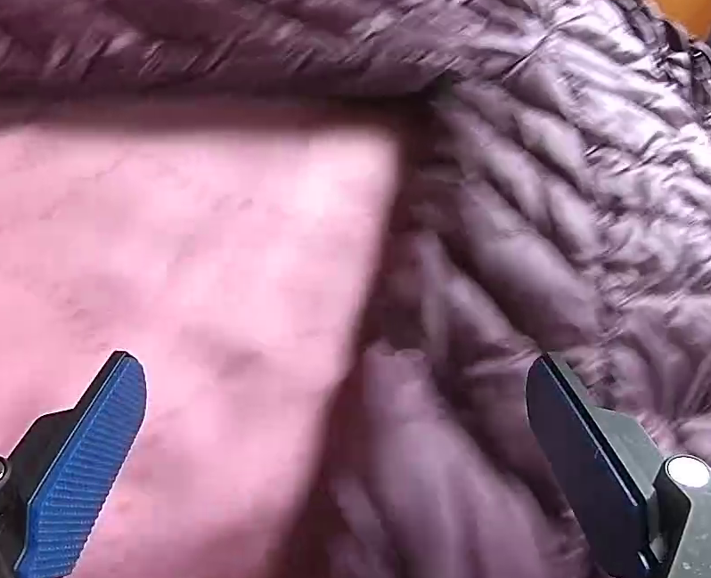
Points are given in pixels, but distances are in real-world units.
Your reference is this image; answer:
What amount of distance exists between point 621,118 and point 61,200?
0.916ft

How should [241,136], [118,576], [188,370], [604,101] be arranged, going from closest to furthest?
[118,576] < [188,370] < [241,136] < [604,101]

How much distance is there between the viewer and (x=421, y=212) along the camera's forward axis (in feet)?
0.698

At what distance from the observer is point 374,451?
149 mm

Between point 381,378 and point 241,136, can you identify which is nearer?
point 381,378

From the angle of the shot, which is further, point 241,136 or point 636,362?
point 241,136

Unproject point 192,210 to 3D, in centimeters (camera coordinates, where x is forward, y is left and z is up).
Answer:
(18.8, 5.8, 2.7)

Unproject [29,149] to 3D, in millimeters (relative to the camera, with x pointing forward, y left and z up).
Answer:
(181, 126, 50)

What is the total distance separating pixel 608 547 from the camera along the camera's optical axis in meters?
0.077

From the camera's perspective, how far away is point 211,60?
20.5 centimetres

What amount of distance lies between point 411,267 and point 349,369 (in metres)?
0.047

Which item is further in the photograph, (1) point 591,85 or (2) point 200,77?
(1) point 591,85

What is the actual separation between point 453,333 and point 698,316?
0.114 metres

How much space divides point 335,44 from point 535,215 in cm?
11.0

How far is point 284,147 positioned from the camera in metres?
0.220

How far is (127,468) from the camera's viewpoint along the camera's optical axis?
0.133m

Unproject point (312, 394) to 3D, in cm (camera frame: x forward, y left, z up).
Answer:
(16.3, 1.3, -3.2)

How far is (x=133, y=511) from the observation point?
128mm

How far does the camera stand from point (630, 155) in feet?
0.840

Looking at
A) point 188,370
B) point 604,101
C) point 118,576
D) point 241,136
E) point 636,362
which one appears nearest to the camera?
point 118,576

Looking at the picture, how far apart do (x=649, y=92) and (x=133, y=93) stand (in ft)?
1.047

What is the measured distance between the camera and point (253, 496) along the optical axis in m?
0.140

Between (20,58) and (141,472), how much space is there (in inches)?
6.84
